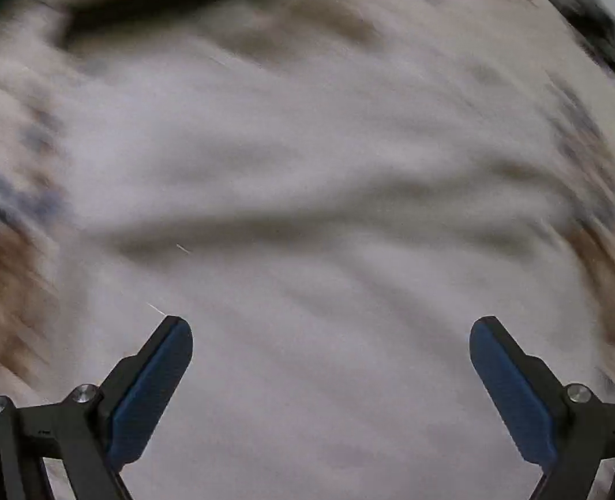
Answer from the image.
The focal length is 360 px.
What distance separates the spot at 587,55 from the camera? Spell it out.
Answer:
thirty-two centimetres
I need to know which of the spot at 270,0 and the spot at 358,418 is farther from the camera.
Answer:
the spot at 270,0
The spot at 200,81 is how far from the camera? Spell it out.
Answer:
twenty-eight centimetres
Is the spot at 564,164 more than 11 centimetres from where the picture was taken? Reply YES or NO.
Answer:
YES
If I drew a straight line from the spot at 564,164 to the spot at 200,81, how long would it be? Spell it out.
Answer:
thirty-six centimetres
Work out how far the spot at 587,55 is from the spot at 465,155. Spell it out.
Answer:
thirty-two centimetres
